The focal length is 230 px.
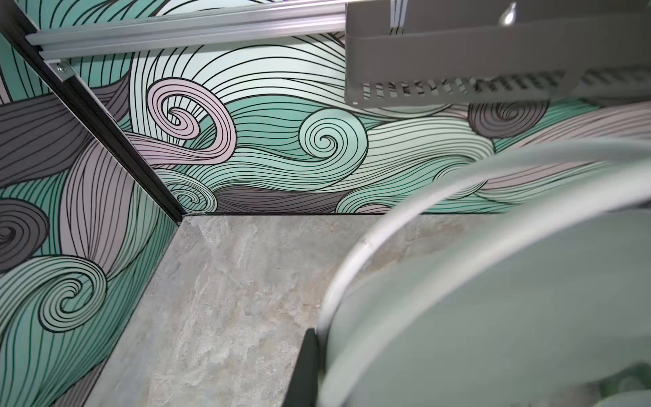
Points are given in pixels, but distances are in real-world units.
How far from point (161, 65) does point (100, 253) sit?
1.225 feet

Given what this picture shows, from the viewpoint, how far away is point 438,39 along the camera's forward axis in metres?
0.19

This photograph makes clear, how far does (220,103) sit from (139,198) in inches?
12.97

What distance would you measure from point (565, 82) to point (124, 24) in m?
0.54

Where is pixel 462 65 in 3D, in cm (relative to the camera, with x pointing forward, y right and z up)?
(20.5, 12.7, 12.1)

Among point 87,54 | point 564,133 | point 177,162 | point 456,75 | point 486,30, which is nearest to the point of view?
point 486,30

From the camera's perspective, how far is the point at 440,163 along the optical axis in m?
0.48

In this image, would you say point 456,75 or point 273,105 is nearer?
point 456,75

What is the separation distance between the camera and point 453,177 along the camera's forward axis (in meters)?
0.07

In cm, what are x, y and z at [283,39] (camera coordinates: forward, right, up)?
(34.3, -5.6, 23.8)

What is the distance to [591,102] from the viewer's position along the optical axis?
370 mm

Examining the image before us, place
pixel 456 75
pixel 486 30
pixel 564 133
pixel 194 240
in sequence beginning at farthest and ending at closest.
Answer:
pixel 194 240 > pixel 564 133 > pixel 456 75 > pixel 486 30

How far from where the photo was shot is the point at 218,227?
601 millimetres

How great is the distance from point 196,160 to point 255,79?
0.815 feet

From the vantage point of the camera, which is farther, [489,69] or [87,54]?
[87,54]

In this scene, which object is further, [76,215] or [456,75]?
[76,215]

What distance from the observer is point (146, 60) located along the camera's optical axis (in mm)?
380

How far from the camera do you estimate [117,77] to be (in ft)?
1.32

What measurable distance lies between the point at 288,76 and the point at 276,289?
1.254 ft

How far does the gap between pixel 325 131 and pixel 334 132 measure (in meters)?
0.02

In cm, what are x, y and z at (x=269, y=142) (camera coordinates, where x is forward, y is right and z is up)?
(48.2, -10.9, 13.1)

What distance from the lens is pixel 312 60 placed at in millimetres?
362

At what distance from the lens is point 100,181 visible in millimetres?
471
